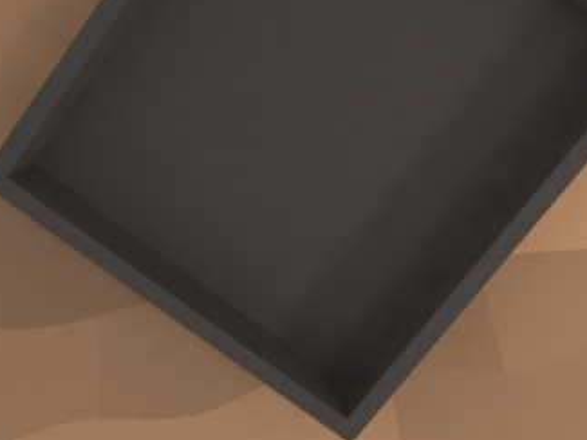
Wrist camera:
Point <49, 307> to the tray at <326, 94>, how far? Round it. roughly 14 cm
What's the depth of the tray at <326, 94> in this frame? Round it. roughly 36 cm
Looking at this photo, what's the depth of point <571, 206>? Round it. roughly 36 cm
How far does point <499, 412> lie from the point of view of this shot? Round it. roughly 38 cm
